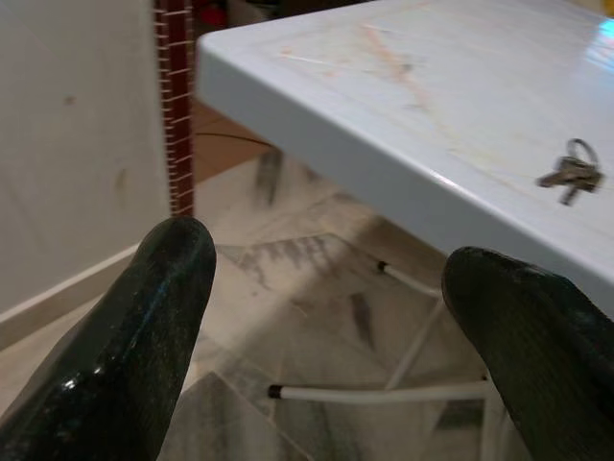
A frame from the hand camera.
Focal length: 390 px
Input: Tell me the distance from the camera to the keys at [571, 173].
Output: 24.0 cm
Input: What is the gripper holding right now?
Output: Nothing, it's empty
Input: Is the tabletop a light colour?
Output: Yes, it's white
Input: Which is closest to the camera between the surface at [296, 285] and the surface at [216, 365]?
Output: the surface at [216, 365]
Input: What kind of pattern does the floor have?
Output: Grey marble-like streaks
